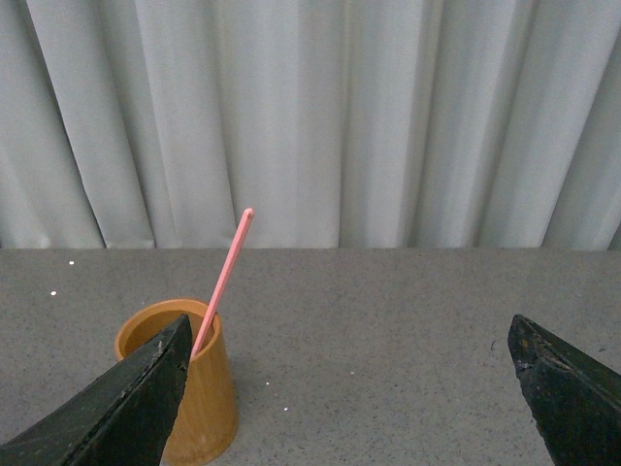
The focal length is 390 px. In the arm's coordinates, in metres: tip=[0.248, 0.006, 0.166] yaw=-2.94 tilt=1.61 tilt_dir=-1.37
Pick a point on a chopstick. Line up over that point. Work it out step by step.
Chopstick: at (224, 280)
Where the gripper would land: below the picture
Gap right in the picture ≈ -0.082 m
Gap up in the picture ≈ 0.179 m
Picture right, in the arm's axes = (cos(yaw), sin(yaw)) = (cos(-2.94), sin(-2.94)) = (-0.980, -0.200)
Picture up, in the arm's axes = (-sin(yaw), cos(yaw)) = (0.200, -0.980)
Move = gap right * picture right + gap up * picture up = -0.082 * (-0.980, -0.200) + 0.179 * (0.200, -0.980) = (0.116, -0.159) m
Goal = tip + move = (0.248, 0.006) + (0.116, -0.159) = (0.364, -0.153) m
Distance to move = sqrt(0.116^2 + (-0.159)^2) = 0.197 m
Lined up before moving (within 0.02 m)? 0.197 >= 0.02, so no
